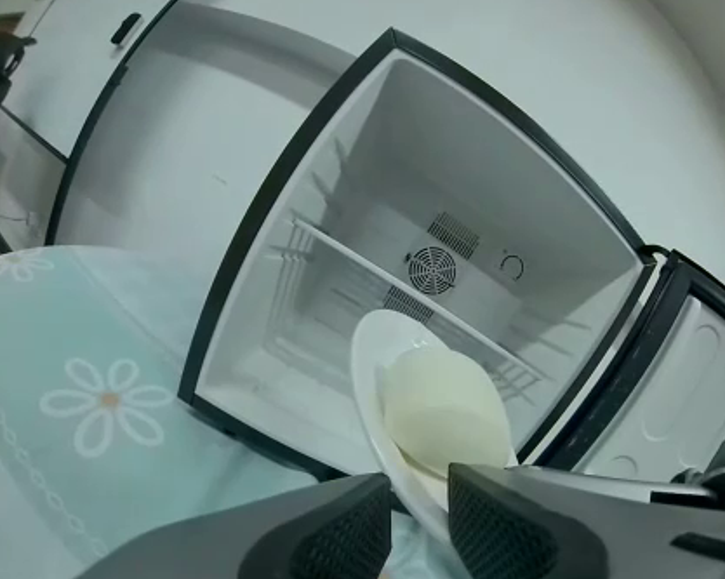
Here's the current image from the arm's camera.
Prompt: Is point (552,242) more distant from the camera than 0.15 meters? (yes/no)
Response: Yes.

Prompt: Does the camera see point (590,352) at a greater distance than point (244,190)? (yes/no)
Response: No.

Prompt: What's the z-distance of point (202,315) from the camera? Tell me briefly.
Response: Point (202,315) appears at a camera distance of 0.26 meters.

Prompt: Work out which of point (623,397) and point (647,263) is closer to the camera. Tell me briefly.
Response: Between point (623,397) and point (647,263), the one that comes first in depth is point (623,397).

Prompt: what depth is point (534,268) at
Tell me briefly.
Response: From where the picture was taken, point (534,268) is about 0.40 meters away.

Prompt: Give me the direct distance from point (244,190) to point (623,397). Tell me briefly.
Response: In the real scene, point (244,190) and point (623,397) are separated by 1.01 meters, point to point.

